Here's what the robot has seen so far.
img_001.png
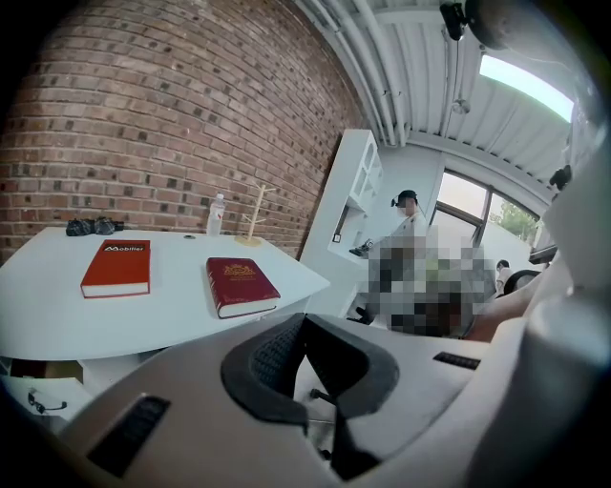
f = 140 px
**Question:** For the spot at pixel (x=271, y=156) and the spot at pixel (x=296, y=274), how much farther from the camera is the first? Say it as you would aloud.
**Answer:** Eight inches

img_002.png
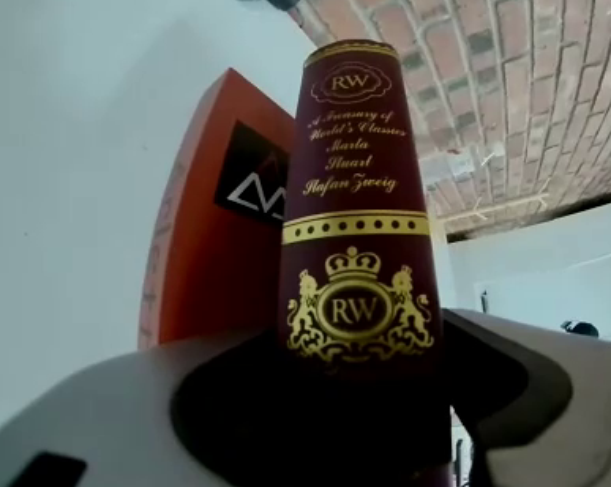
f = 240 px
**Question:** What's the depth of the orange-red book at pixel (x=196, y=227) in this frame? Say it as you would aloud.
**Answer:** Four inches

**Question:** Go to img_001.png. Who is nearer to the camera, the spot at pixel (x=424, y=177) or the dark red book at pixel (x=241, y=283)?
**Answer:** The dark red book at pixel (x=241, y=283)

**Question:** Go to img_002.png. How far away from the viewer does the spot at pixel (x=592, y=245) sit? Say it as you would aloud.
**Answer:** Twenty-five inches

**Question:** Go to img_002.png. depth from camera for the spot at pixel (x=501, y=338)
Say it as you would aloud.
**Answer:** Three inches

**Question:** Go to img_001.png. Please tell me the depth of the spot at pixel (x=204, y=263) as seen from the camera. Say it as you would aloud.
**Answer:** Eighteen inches

